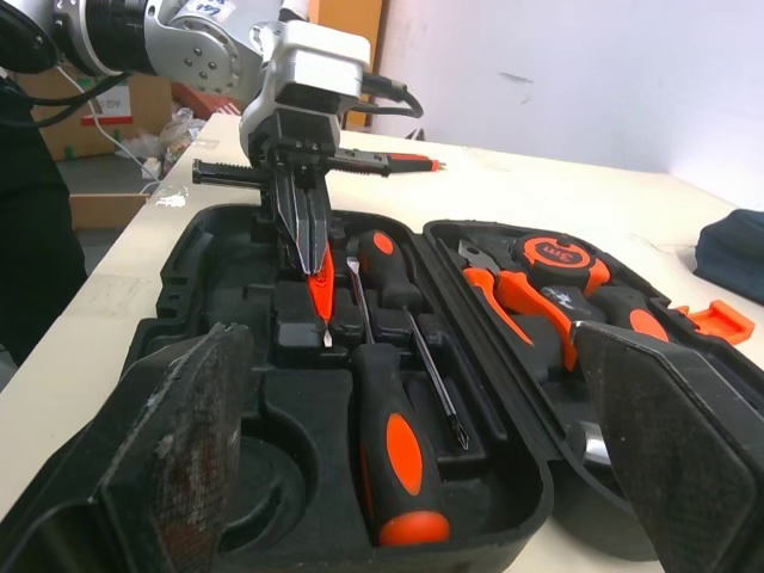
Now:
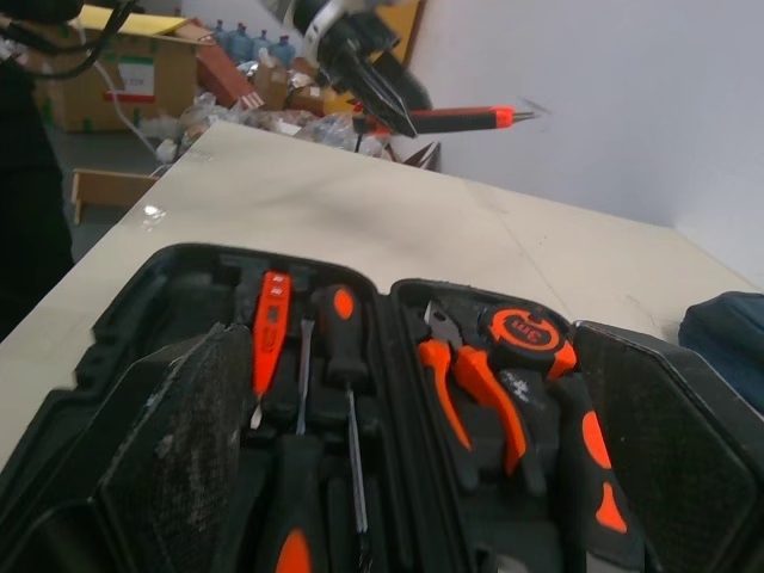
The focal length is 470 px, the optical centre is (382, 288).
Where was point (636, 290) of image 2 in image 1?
[646, 226]
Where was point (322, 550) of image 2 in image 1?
[421, 431]
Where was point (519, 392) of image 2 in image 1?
[564, 302]
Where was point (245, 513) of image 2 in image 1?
[342, 408]
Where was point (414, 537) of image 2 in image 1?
[502, 414]
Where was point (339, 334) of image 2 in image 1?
[386, 266]
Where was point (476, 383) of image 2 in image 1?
[522, 299]
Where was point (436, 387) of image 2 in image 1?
[488, 301]
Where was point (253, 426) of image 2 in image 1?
[327, 346]
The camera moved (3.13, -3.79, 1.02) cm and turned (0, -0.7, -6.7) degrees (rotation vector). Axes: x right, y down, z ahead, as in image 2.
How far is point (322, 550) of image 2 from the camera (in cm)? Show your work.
Match in image 1: (421, 431)
Lens distortion: small
Without the rotation = (421, 431) rotated by (0, 0.7, 6.7) degrees = (410, 435)
Disparity in y = 435 − 550 = -115 px
Pixels from centre = 435 − 288 = 147 px
Depth = (focal length × move down − pixels from centre × move ahead) ÷ disparity = (470 × (-3.79) − 147 × 1.02) ÷ (-115) = (-1781.3 − 149.94) ÷ (-115) = -1931.24 ÷ (-115) = 16.8 cm
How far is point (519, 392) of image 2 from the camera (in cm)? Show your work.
Match in image 1: (564, 302)
Lens distortion: small
Without the rotation = (564, 302) rotated by (0, 0.7, 6.7) degrees = (568, 324)
Disparity in y = 324 − 392 = -68 px
Pixels from centre = 324 − 288 = 36 px
Depth = (focal length × move down − pixels from centre × move ahead) ÷ disparity = (470 × (-3.79) − 36 × 1.02) ÷ (-68) = (-1781.3 − 36.72) ÷ (-68) = -1818.02 ÷ (-68) = 26.7 cm
